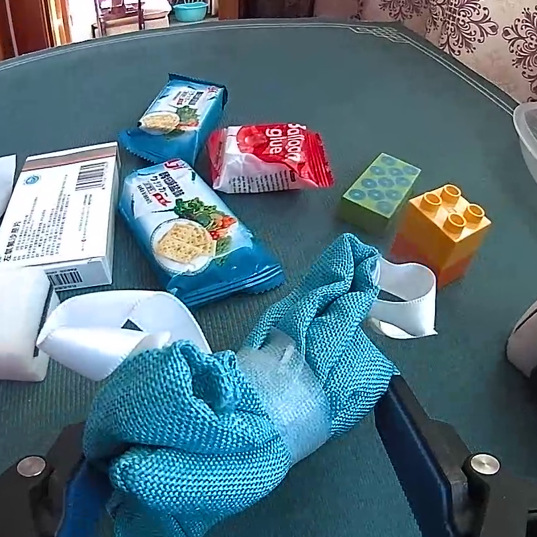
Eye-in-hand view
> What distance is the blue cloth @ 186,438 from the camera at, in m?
0.072 m
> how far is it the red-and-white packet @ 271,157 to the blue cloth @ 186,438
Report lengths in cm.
17.3 cm
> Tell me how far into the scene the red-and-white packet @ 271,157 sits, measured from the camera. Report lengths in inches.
8.5 in
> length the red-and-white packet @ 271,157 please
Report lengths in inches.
2.6 in
